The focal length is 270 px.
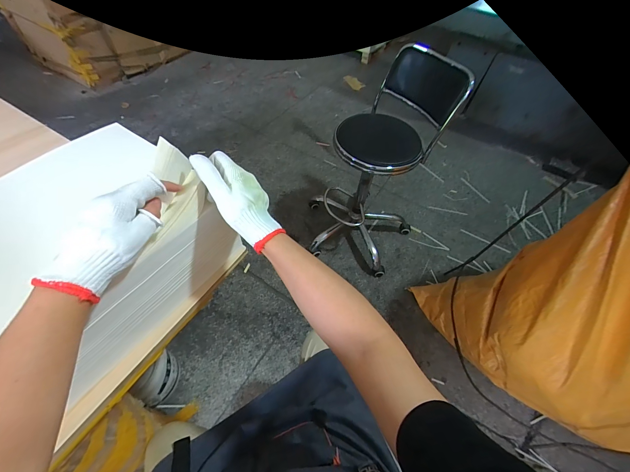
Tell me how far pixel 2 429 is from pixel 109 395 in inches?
7.74

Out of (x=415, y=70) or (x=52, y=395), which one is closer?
(x=52, y=395)

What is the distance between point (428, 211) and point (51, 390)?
175.0 cm

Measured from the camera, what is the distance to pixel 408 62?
3.294 ft

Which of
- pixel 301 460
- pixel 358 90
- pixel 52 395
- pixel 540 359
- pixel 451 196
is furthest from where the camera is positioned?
pixel 358 90

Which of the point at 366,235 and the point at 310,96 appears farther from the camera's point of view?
the point at 310,96

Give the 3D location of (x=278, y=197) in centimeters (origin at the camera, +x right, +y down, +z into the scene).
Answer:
(-22.6, -23.8, 165.3)

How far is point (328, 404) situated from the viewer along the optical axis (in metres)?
0.545

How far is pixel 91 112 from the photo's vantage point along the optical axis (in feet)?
6.402

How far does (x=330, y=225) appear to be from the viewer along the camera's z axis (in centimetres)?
149.7

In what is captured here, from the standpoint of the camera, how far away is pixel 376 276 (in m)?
1.401

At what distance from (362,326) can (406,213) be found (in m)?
1.432

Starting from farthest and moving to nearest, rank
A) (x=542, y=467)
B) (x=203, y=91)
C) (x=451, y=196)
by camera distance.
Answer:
1. (x=203, y=91)
2. (x=451, y=196)
3. (x=542, y=467)

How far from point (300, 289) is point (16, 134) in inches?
32.96

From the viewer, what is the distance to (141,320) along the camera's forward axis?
389 mm

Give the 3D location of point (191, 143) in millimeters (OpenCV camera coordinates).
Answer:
(-860, -641, 1874)

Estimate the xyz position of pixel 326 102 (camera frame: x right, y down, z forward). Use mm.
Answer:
(92, -1106, 2243)

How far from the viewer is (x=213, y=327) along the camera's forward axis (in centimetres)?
121.4

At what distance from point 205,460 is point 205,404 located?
574 mm

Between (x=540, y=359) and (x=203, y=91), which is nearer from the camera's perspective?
(x=540, y=359)

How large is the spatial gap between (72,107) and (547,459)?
3.302m

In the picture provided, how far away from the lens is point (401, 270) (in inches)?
56.38

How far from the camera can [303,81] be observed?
2.427 metres
